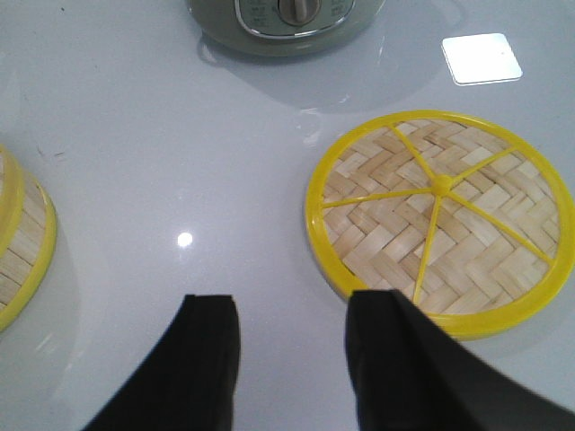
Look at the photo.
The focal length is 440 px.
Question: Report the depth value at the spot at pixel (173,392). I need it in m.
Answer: It's roughly 0.072m from the lens.

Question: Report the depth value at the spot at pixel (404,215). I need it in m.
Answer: It's roughly 0.357m from the lens.

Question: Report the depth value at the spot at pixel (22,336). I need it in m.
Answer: It's roughly 0.363m from the lens.

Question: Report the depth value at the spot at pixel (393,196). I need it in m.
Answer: It's roughly 0.367m from the lens.

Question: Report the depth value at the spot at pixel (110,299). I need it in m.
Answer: It's roughly 0.375m from the lens.

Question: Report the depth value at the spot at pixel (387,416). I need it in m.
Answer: It's roughly 0.076m from the lens.

